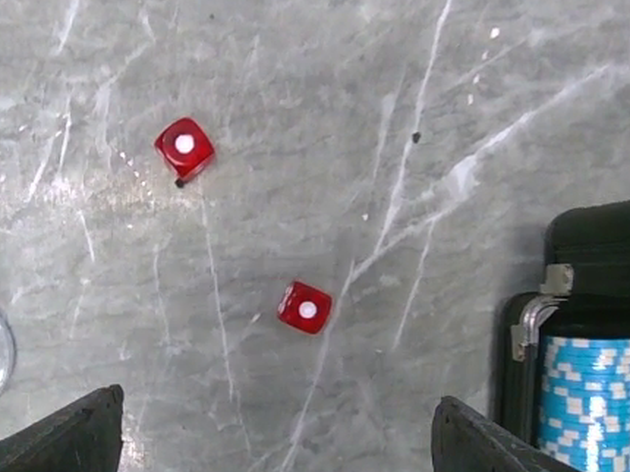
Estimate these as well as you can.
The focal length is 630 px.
Is the red die at pixel (305,305) less than 240 millimeters from where the fingers end? Return a boolean. true
